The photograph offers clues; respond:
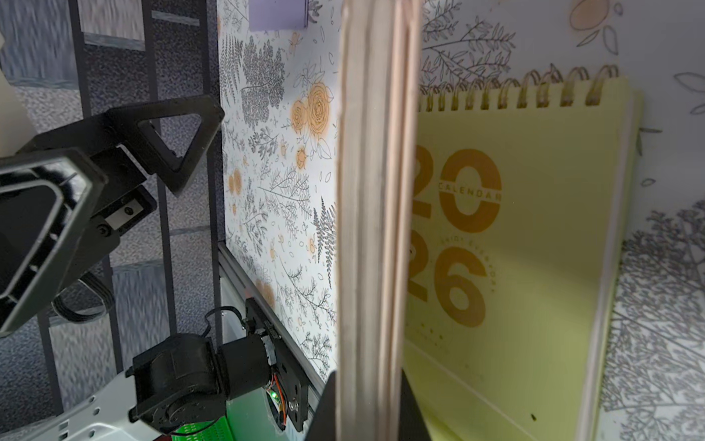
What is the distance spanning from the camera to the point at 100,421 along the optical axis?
1.139ft

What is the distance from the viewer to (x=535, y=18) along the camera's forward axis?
0.433 feet

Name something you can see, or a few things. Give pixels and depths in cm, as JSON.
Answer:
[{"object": "yellow-green calendar", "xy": [526, 231], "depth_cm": 14.0}]

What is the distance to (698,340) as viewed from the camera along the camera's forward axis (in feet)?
0.350

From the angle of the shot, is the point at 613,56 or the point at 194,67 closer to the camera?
the point at 613,56

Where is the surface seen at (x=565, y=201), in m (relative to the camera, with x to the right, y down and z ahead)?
(0.082, -0.007, 0.127)

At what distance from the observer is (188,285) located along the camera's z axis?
697mm

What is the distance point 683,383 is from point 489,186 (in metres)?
0.089

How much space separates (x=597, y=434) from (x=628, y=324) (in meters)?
0.047

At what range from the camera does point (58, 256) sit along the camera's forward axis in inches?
5.41

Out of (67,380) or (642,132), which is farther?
(67,380)

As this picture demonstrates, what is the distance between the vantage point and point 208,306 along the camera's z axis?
73.4 cm

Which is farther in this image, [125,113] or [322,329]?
[322,329]

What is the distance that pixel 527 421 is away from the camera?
0.151m

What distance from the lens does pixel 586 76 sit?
120 millimetres

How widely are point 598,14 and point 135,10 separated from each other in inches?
25.74

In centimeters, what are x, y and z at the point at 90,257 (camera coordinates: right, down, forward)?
(-14.4, 1.9, 19.1)

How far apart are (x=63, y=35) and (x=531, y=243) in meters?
0.674
